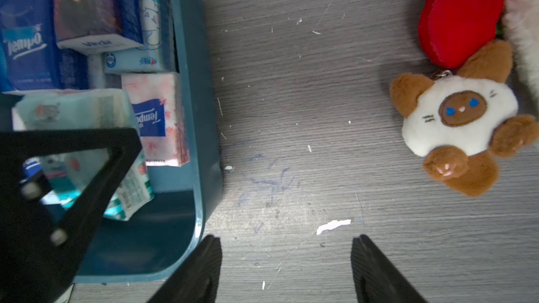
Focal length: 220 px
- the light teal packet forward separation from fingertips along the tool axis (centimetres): 5
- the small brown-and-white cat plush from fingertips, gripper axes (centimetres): 12 to the right, then 2 up, then 8 forward
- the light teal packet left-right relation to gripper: left
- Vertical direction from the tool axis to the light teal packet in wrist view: up
